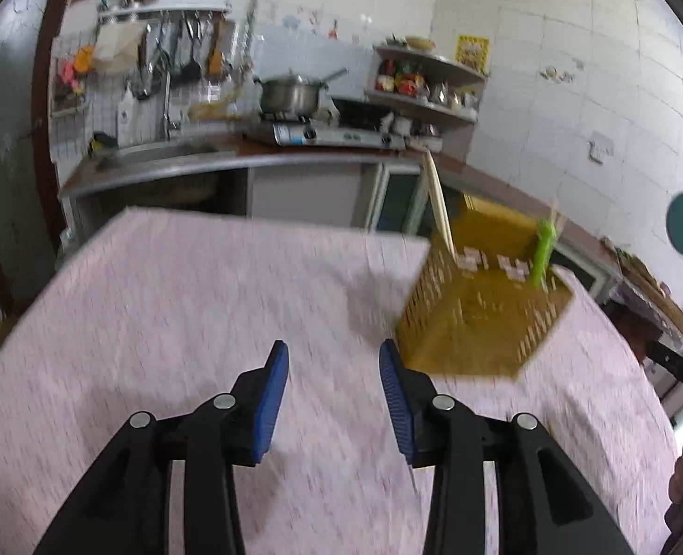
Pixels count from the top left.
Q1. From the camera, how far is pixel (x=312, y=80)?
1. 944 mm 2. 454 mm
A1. 1

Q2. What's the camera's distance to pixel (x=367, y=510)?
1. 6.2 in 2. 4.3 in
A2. 1

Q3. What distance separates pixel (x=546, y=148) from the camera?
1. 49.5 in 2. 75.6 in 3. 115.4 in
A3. 1

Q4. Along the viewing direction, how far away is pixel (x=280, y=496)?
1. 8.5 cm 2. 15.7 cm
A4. 2

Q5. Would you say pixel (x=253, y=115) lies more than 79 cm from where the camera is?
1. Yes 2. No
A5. 1

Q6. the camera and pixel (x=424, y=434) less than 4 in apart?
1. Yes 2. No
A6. 1

